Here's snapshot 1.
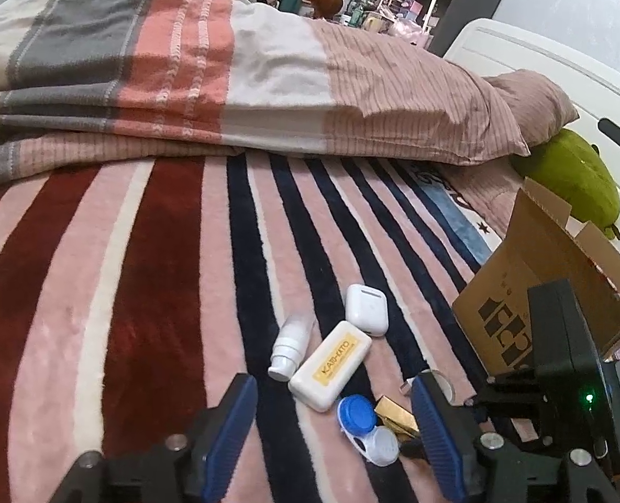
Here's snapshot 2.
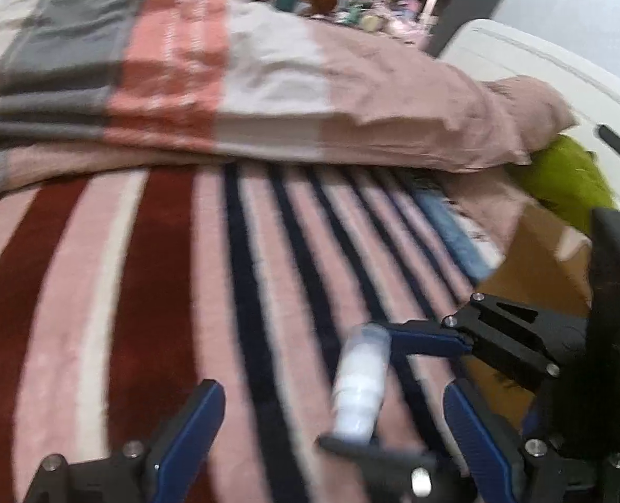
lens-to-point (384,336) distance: 6.9 inches
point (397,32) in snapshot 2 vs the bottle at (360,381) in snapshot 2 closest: the bottle at (360,381) in snapshot 2
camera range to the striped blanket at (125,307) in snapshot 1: 8.9 inches
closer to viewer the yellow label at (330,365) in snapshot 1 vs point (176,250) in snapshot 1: the yellow label at (330,365) in snapshot 1
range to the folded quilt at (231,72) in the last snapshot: 16.3 inches
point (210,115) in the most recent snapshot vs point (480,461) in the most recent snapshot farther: point (210,115) in the most recent snapshot
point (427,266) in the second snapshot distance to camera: 17.0 inches
